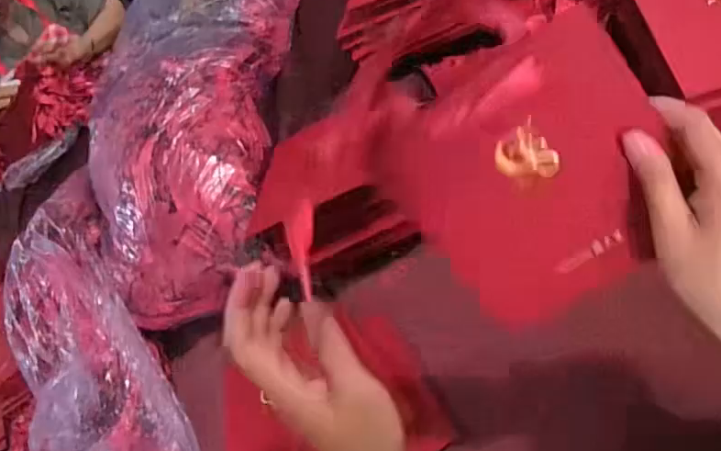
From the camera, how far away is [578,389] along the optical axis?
39.0 centimetres

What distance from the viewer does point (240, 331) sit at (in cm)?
29.9

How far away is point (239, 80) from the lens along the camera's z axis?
2.145 ft

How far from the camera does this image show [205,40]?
0.666 meters

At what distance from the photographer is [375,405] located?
0.933 feet

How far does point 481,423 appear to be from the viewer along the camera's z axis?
41.6cm

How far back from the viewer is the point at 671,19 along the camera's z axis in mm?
371

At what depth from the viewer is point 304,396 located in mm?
287

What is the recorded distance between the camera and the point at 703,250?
23.5 cm
